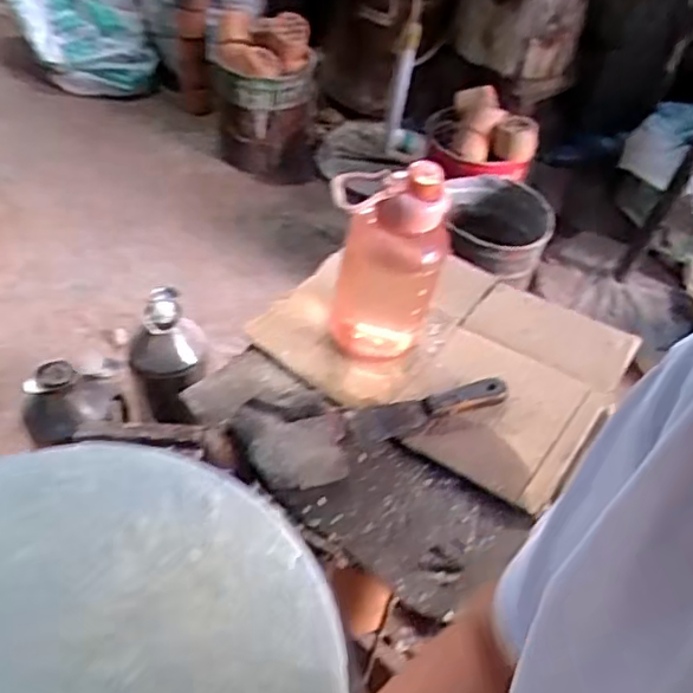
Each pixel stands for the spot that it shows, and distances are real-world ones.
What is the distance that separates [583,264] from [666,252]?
28.2 cm

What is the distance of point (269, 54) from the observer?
2021 mm

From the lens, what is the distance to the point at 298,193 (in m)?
2.23

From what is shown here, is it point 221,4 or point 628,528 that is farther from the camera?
point 221,4

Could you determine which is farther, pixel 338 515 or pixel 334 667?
pixel 338 515

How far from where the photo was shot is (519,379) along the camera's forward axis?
84.5 cm

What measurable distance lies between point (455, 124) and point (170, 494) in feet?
5.39

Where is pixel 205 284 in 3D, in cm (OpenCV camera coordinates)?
(-38.6, -16.9, 200.6)

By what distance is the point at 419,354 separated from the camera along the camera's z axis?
2.879 feet

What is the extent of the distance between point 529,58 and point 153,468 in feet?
6.42

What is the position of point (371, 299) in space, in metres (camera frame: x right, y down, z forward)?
(0.031, -0.057, 0.898)

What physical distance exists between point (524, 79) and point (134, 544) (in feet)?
6.72

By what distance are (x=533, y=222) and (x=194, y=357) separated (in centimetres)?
95.4

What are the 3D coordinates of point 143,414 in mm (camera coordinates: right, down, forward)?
(-383, 128, 1386)

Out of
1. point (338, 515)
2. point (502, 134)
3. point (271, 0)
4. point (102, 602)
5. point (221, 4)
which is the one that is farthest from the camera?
point (271, 0)

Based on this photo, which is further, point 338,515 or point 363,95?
point 363,95

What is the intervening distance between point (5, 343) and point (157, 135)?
952mm

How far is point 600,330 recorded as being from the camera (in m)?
0.90

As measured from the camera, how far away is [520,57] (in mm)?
2143

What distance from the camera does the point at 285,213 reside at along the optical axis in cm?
216.3

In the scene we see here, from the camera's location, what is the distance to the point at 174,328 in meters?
1.36

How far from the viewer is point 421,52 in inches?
85.86

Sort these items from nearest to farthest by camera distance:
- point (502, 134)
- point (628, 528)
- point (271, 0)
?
point (628, 528) < point (502, 134) < point (271, 0)
